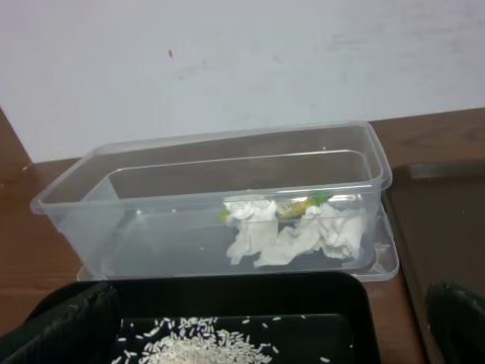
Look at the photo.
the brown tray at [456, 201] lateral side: Right
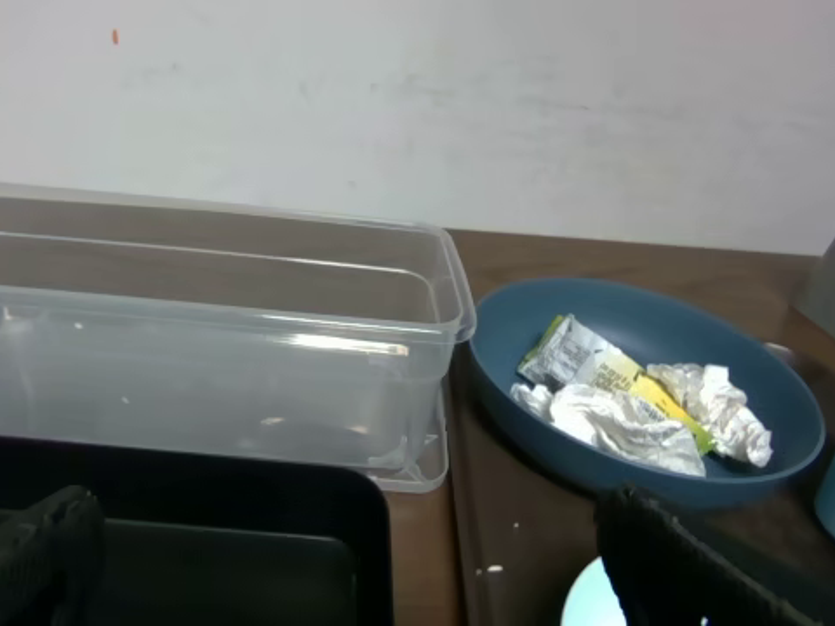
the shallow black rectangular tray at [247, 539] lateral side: Left
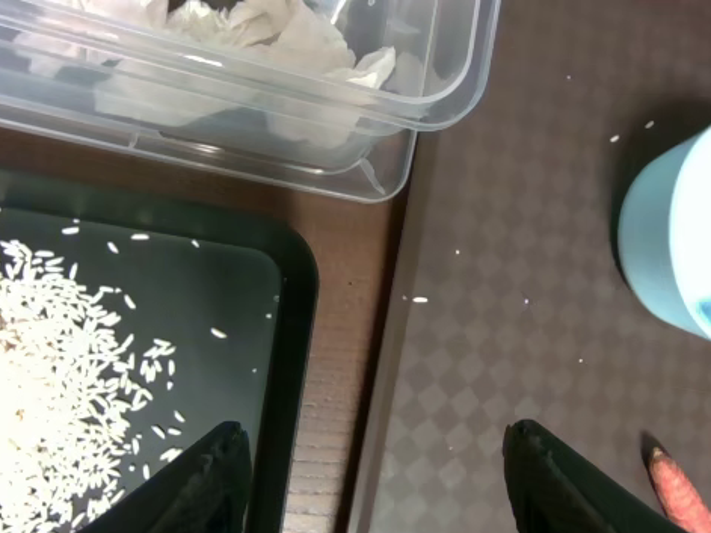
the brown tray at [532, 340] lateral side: Right
